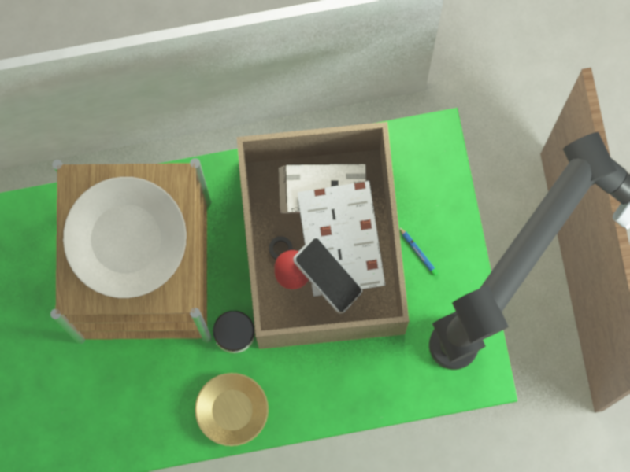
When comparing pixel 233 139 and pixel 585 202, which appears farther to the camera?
pixel 233 139

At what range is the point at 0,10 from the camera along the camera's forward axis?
209.39 inches

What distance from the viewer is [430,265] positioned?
14.518 ft

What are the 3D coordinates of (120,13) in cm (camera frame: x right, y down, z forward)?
(-48.2, -55.0, 531.6)

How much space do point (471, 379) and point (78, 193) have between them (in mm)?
922

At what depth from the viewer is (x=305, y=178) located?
14.091 feet

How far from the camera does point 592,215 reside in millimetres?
4614

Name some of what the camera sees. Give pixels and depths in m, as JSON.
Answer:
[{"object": "marker", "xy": [419, 252], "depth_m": 4.429}]

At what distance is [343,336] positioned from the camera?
4.336 meters

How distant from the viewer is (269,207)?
175.41 inches

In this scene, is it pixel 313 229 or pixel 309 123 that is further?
pixel 309 123

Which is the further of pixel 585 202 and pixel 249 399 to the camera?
pixel 585 202

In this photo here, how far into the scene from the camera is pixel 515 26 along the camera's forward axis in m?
5.305

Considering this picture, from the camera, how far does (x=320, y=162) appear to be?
4.470 meters

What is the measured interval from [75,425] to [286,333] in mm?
510

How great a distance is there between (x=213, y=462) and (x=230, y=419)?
77.3 cm

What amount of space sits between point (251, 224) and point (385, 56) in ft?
2.230

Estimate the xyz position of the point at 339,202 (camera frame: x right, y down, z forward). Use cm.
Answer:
(4.8, -6.7, 427.8)
